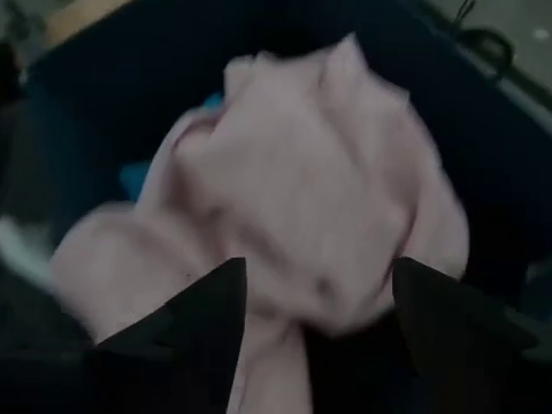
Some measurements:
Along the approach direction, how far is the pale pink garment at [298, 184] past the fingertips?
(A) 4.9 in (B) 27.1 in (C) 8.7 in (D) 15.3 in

(A)

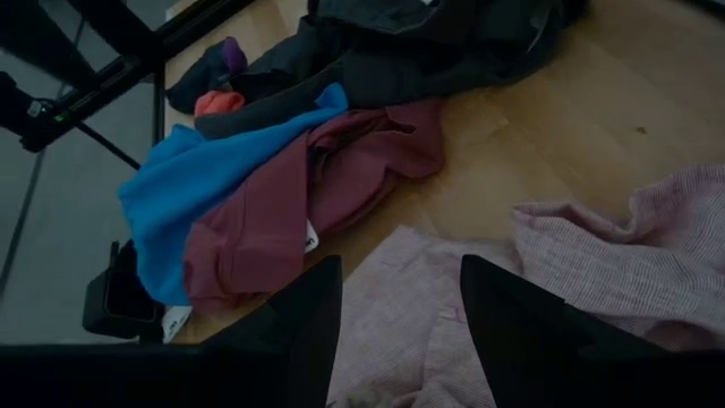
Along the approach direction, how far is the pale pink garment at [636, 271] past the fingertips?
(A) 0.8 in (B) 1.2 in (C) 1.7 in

(B)

